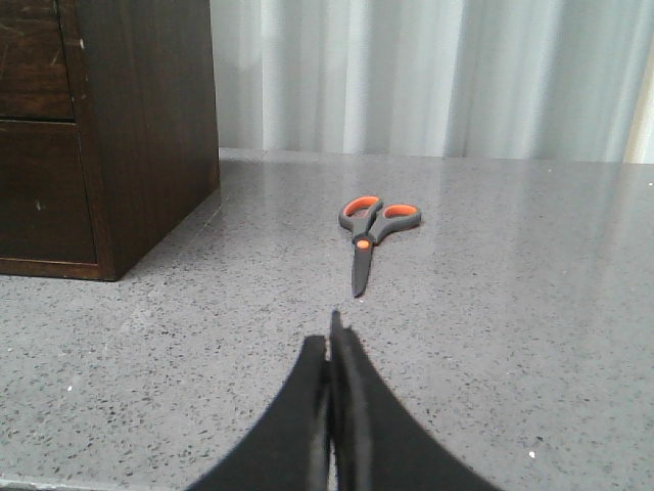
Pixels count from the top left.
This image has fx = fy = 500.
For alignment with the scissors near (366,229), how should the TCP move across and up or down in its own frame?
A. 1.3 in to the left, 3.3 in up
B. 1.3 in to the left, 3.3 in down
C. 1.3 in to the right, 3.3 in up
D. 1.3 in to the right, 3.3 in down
D.
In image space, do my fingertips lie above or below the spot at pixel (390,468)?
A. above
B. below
A.
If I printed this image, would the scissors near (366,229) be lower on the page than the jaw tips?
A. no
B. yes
A.
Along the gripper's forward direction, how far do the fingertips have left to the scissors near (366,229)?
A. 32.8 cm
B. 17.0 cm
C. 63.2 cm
A.
